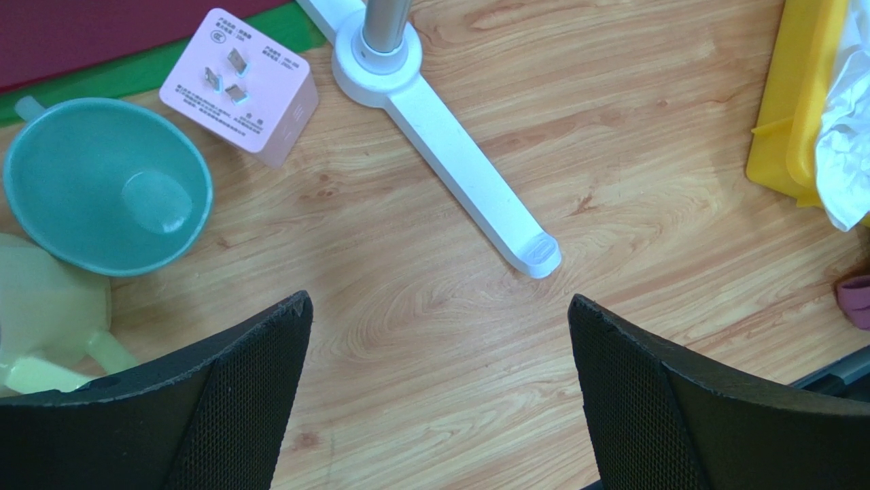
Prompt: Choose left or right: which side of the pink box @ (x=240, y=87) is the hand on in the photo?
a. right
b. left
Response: a.

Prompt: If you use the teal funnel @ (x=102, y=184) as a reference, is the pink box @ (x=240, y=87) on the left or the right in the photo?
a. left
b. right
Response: b.

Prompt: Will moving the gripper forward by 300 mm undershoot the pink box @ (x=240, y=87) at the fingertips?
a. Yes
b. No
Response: b.

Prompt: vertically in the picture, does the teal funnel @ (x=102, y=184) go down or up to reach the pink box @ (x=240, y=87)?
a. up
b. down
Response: a.

